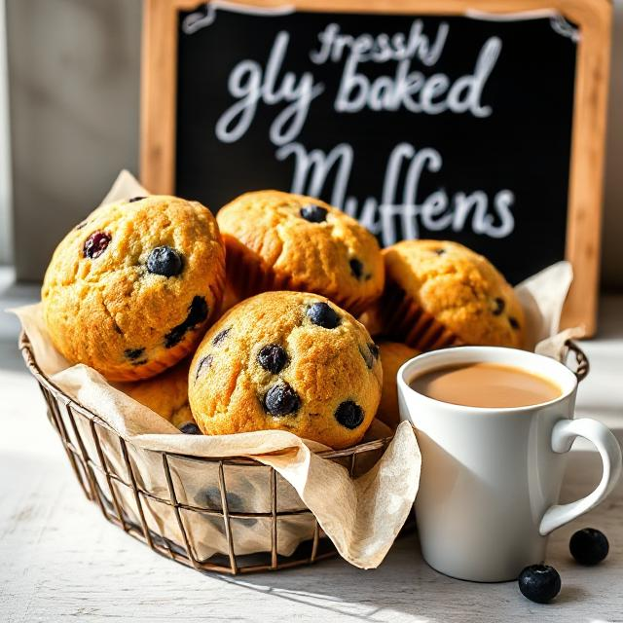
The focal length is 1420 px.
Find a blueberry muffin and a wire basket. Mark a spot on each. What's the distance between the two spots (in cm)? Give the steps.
Blueberry muffin: at (287, 370), depth: about 57.9 cm
Wire basket: at (222, 512), depth: about 58.4 cm
Gap across the image: about 6.4 cm
Depth gap = 58.4 - 57.9 = 0.5 cm
Total distance = sqrt(gap across the image^2 + depth gap^2) = sqrt(6.4^2 + 0.5^2) = 6.4 cm
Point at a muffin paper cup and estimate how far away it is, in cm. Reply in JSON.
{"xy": [413, 322], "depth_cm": 68.3}
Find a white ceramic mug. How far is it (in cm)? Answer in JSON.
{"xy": [495, 467], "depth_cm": 57.0}
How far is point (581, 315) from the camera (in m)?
0.919
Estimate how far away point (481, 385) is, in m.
0.598
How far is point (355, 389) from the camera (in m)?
0.582
